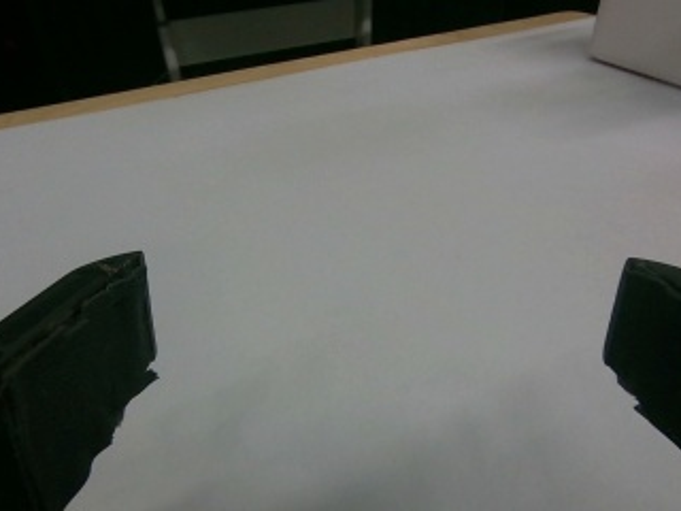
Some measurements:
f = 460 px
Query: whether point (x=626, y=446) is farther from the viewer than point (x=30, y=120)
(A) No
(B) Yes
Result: (A) No
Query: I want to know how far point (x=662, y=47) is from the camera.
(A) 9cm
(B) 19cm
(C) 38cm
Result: (C) 38cm
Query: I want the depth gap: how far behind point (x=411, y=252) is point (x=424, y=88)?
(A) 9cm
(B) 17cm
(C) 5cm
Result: (B) 17cm
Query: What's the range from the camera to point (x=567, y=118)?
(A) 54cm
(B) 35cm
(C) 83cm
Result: (B) 35cm
